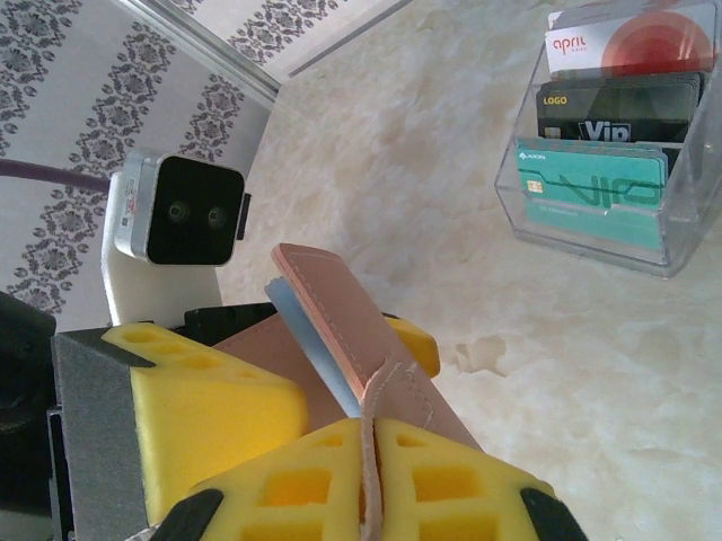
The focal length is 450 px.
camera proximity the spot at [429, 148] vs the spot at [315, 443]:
The spot at [315, 443].
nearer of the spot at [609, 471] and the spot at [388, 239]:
The spot at [609, 471].
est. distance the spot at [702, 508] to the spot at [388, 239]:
29 cm.
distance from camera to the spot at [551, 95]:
26 cm.
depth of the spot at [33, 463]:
21 cm.
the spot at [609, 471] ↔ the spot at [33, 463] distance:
28 cm.
